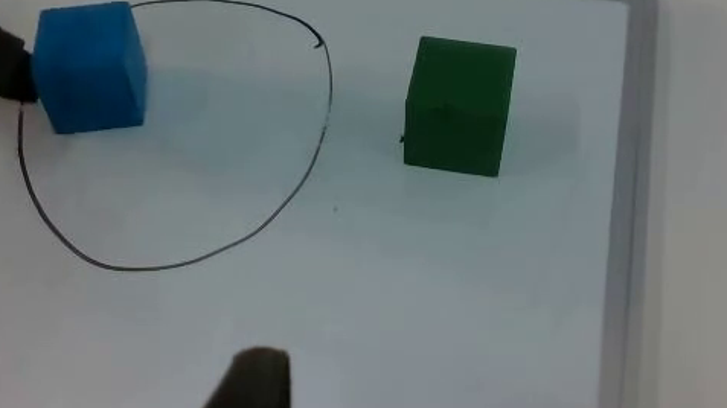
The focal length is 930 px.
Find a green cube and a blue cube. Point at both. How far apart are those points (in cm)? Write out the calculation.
Green cube: at (459, 107), depth ~ 44.5 cm
Blue cube: at (89, 66), depth ~ 47.6 cm
Offset in the image plane ~ 18.6 cm
Depth offset = 47.6 - 44.5 = 3.1 cm
Total distance = sqrt(offset in the image plane**2 + depth offset**2) = sqrt(18.6**2 + 3.1**2) = 18.9 cm
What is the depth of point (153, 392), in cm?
40.8
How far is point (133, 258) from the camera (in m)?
0.457
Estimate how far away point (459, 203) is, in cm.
46.6
